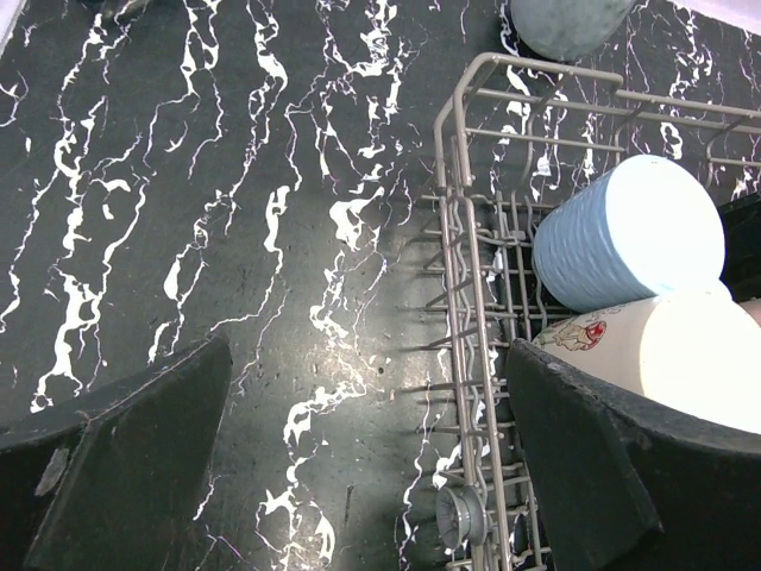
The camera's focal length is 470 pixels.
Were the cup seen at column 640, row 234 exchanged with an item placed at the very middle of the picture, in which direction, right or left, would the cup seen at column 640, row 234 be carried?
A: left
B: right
A
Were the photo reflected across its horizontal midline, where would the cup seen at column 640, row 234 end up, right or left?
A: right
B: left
A
